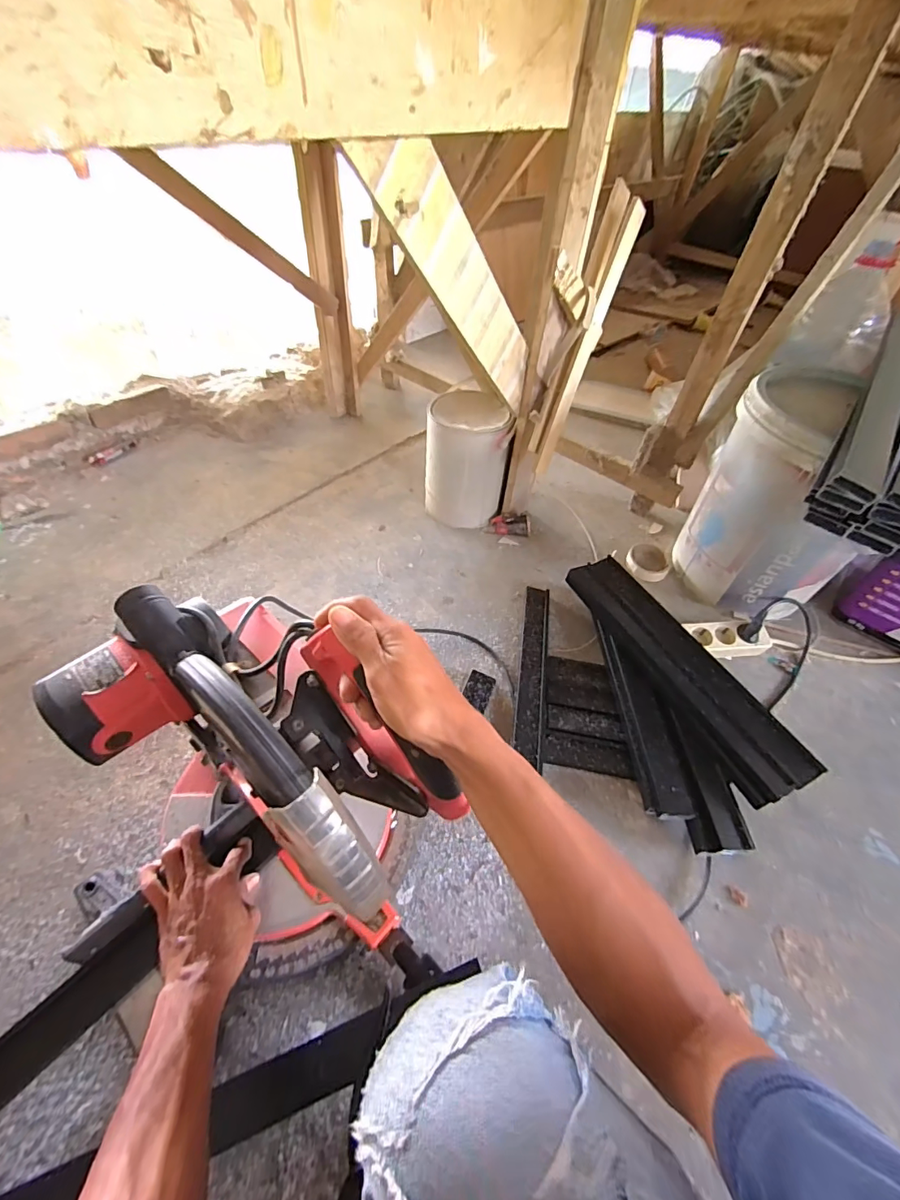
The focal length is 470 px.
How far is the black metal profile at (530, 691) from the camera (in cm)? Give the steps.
Opposite edges: (535, 588), (529, 763)
Real size ≈ 30.2 cm
Apparent size = √((535 − 529)² + (763 − 588)²) = 175 px
Distance = focal length × real size ÷ apparent size = 470 × 30.2 ÷ 175 = 81.1 cm
